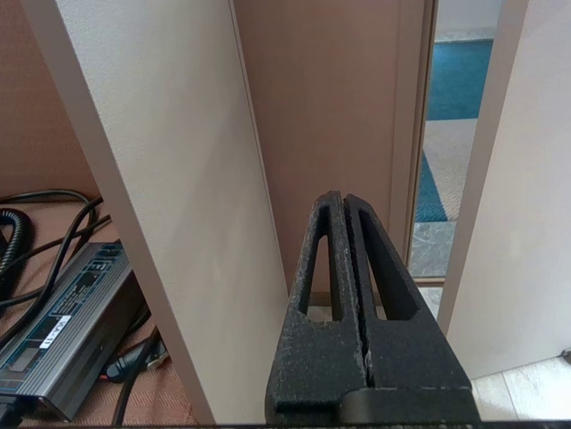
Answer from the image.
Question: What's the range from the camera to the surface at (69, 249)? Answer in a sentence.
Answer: The camera sees the surface at (69, 249) at a depth of 59.2 centimeters.

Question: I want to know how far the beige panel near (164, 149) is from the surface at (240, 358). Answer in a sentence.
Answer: In the real scene, the beige panel near (164, 149) and the surface at (240, 358) are separated by 30.6 centimeters, point to point.

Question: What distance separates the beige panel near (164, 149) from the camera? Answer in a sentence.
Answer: The camera depth at the beige panel near (164, 149) is 34.6 centimeters.

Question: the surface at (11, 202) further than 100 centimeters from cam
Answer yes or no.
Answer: No.

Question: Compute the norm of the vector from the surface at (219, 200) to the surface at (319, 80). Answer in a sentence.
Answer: The Euclidean distance from the surface at (219, 200) to the surface at (319, 80) measures 31.8 centimeters.

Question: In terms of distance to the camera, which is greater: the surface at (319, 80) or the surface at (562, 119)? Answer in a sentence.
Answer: Checking the surface at (319, 80) against the surface at (562, 119), the farther from the camera turns out to be the surface at (319, 80).

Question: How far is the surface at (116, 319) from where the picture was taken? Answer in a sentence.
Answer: The distance between the lens and the surface at (116, 319) is 44.5 centimeters.

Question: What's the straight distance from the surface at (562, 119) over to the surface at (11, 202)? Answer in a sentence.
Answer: distance from the surface at (562, 119) to the surface at (11, 202) is roughly 90.1 centimeters

